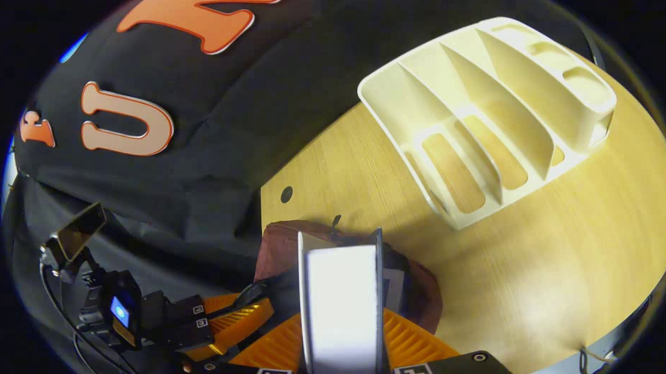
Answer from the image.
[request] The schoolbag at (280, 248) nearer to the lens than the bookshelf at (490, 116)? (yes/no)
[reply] No.
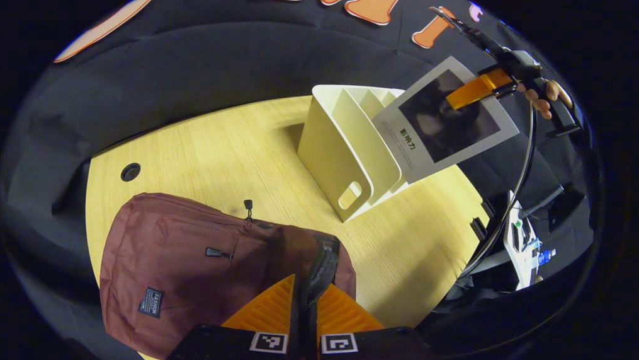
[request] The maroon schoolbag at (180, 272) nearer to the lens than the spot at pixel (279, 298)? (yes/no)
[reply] No.
